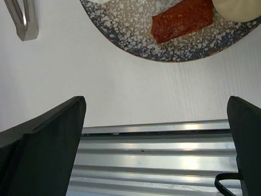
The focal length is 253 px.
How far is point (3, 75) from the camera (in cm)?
45.9
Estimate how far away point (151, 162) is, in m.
0.36
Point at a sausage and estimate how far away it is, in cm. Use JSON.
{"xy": [183, 19], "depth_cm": 26.9}
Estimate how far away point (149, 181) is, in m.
0.36
